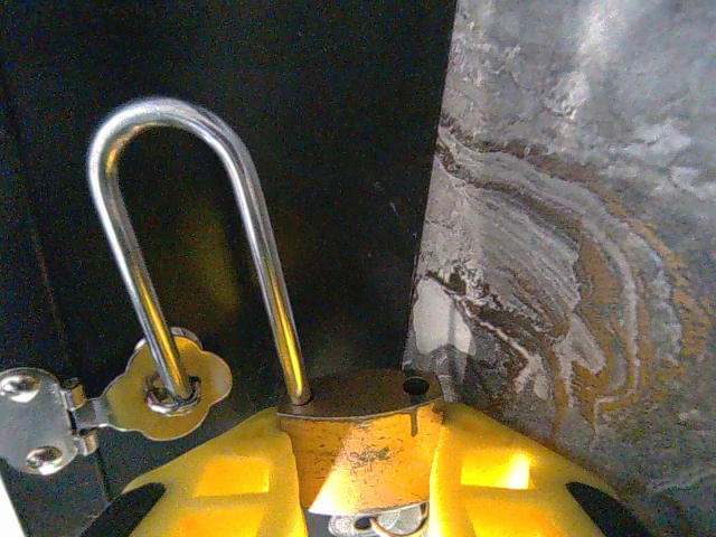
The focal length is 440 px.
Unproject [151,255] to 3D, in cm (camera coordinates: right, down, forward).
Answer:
(-4.4, -0.3, 9.2)

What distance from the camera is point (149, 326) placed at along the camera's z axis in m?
0.080

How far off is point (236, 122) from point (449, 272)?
5.2 cm

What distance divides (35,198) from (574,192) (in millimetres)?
96

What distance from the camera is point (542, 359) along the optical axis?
7.4 cm

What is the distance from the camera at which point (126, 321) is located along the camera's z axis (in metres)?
0.097

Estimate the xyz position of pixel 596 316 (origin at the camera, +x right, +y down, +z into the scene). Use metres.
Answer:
(0.035, 0.007, 0.064)

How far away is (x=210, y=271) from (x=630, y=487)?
0.281 feet

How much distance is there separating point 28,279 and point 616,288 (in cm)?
10.7

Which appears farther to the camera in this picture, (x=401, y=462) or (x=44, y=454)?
(x=44, y=454)

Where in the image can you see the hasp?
(168, 386)

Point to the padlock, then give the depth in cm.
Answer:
(364,439), 7.8 cm

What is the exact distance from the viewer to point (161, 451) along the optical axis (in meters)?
0.108

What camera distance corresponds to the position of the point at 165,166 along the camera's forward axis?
0.086 meters

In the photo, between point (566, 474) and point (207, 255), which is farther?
point (207, 255)

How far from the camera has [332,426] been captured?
0.077 metres

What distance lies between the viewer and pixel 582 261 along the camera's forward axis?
0.214ft

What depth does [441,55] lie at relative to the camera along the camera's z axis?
83 millimetres
